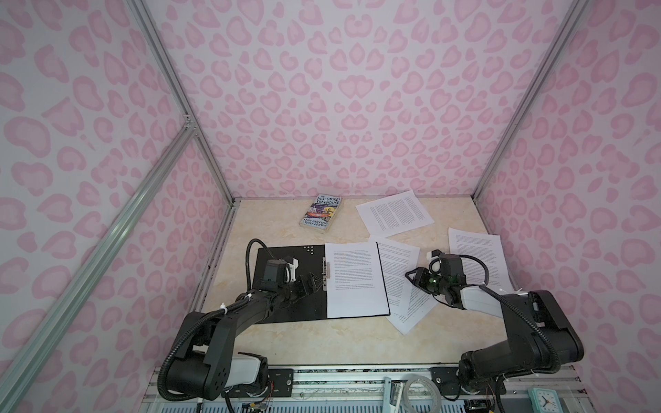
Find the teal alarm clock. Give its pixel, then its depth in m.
(542, 400), 0.698 m
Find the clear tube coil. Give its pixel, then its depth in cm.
(408, 407), 71.0 cm
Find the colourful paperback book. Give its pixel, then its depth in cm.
(319, 214), 113.3 cm
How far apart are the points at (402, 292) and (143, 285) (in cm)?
82.1
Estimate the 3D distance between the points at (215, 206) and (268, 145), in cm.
37.9
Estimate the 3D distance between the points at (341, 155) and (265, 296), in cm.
67.7
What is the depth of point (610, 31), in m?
0.652
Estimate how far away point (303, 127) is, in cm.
100.0
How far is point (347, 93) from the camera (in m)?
0.909
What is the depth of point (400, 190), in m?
1.237
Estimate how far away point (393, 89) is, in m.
0.899
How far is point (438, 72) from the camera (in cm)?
86.1
